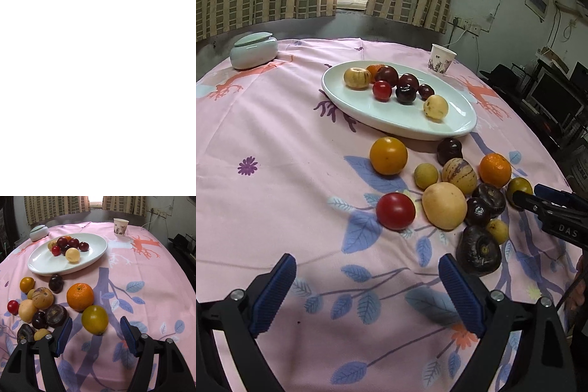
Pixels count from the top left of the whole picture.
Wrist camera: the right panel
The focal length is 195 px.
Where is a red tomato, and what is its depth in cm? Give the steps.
Location: (395, 210)
Opposite edges: (377, 202), (413, 220)
Size in the image = √((413 − 377)² + (220 − 202)²) = 40 px
Actual size ≈ 3.2 cm
Depth = focal length × actual size ÷ size in the image = 195 × 3.2 ÷ 40 = 15.6 cm
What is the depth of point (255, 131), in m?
0.212
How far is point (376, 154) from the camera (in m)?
0.184
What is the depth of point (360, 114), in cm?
20.4
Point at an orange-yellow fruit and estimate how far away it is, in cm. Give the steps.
Location: (388, 155)
Opposite edges: (388, 136), (388, 176)
Size in the image = 176 − 136 = 40 px
Actual size ≈ 3.9 cm
Depth = focal length × actual size ÷ size in the image = 195 × 3.9 ÷ 40 = 19.0 cm
